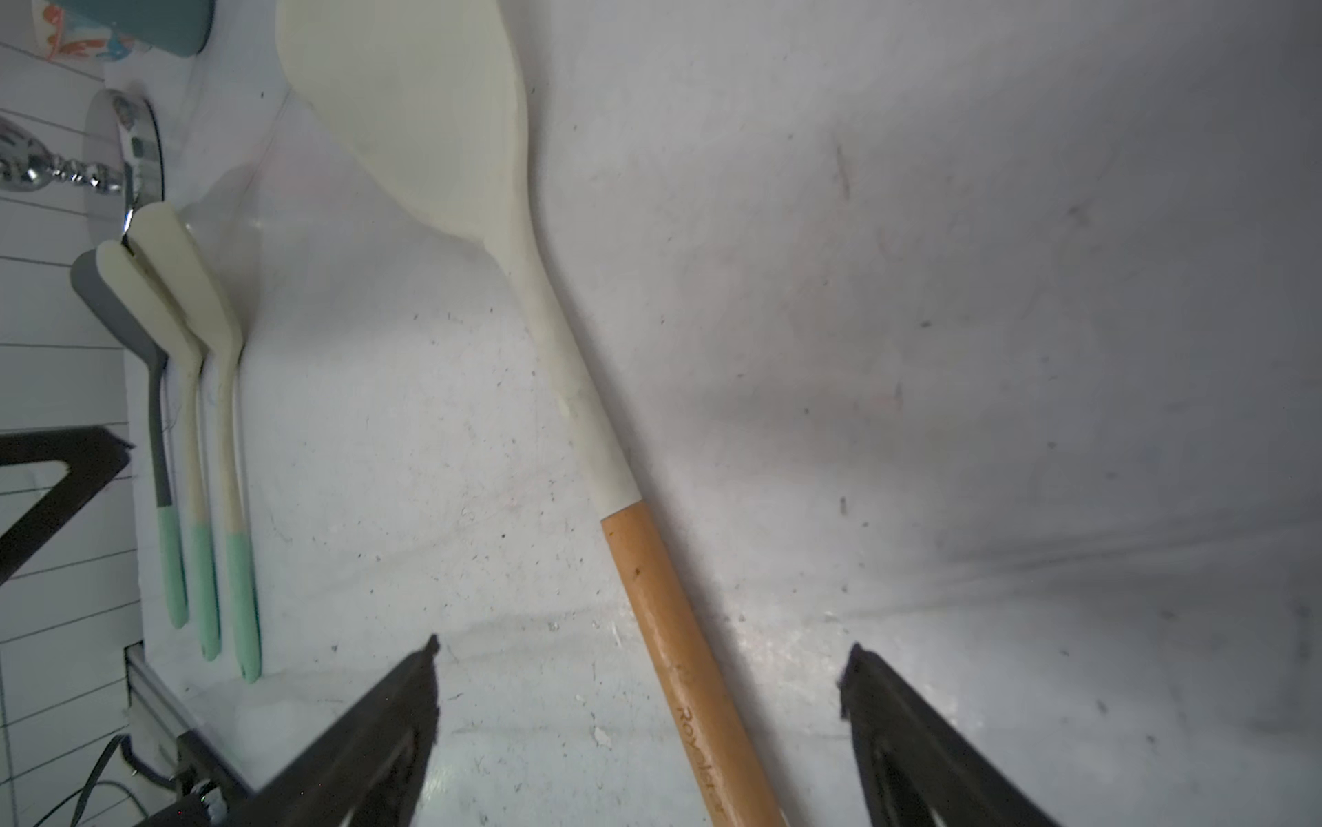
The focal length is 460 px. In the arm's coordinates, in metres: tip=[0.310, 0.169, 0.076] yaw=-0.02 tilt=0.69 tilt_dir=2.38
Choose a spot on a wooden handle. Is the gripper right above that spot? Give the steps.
Wooden handle: pixel (732, 779)
Spot straight below the gripper: (743, 582)
Error right in the image ~ 0.001 m
Error up in the image ~ -0.052 m
Image right, in the arm's axes = (cos(yaw), sin(yaw)) = (cos(-0.02), sin(-0.02)) = (1.000, -0.020)
Image up, in the arm's axes = (-sin(yaw), cos(yaw)) = (0.020, 1.000)
Move = error right * image right + error up * image up = 0.001 * (1.000, -0.020) + (-0.052) * (0.020, 1.000) = (0.000, -0.052) m
Target = tip + move = (0.310, 0.169) + (0.000, -0.052) = (0.310, 0.117) m
Length of the move = sqrt(0.000**2 + (-0.052)**2) = 0.052 m
Lined up (within 0.02 m)? 0.052 >= 0.02, so no
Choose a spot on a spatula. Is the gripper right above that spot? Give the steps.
Spatula: pixel (406, 76)
Spot straight below the gripper: (743, 582)
Error right in the image ~ -0.133 m
Error up in the image ~ 0.174 m
Image right, in the arm's axes = (cos(yaw), sin(yaw)) = (cos(-0.02), sin(-0.02)) = (1.000, -0.020)
Image up, in the arm's axes = (-sin(yaw), cos(yaw)) = (0.020, 1.000)
Move = error right * image right + error up * image up = -0.133 * (1.000, -0.020) + 0.174 * (0.020, 1.000) = (-0.130, 0.177) m
Target = tip + move = (0.310, 0.169) + (-0.130, 0.177) = (0.180, 0.346) m
Length of the move = sqrt((-0.130)**2 + 0.177**2) = 0.220 m
Lined up (within 0.02 m)? 0.220 >= 0.02, so no
